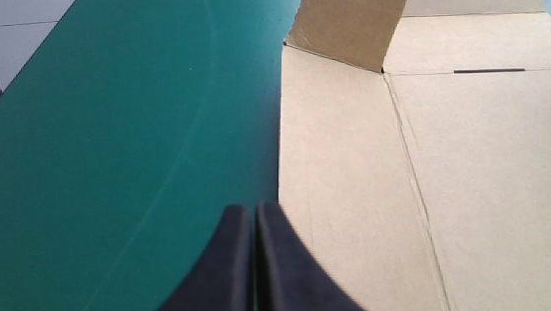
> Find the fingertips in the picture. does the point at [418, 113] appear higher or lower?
higher
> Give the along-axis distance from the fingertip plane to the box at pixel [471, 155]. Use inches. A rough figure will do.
9 inches
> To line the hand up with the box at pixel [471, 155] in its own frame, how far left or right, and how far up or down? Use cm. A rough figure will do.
16 centimetres to the right / 9 centimetres down
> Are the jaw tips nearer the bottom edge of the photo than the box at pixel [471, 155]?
yes
